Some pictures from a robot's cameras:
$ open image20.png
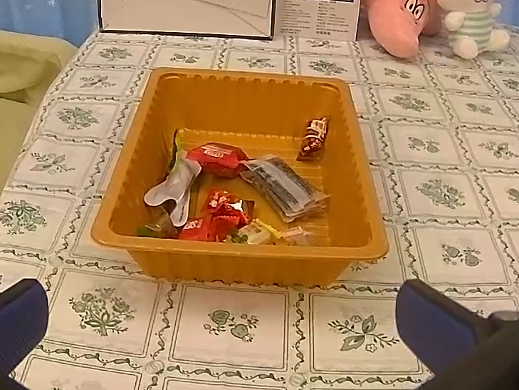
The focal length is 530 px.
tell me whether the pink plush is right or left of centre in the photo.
Right.
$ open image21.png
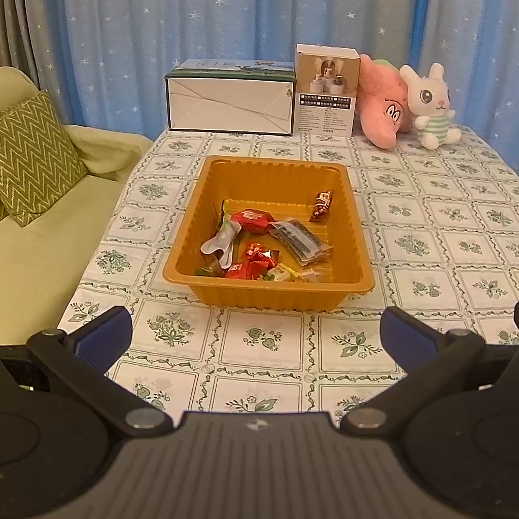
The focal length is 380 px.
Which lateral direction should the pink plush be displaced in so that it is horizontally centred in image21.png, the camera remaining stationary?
Left.
